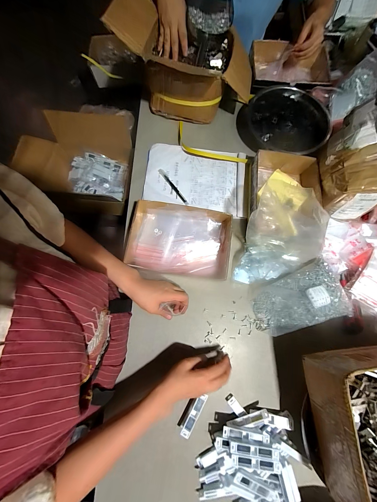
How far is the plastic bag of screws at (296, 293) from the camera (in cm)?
49.8
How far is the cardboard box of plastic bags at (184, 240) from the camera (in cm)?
53.3
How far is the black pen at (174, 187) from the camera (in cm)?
59.7
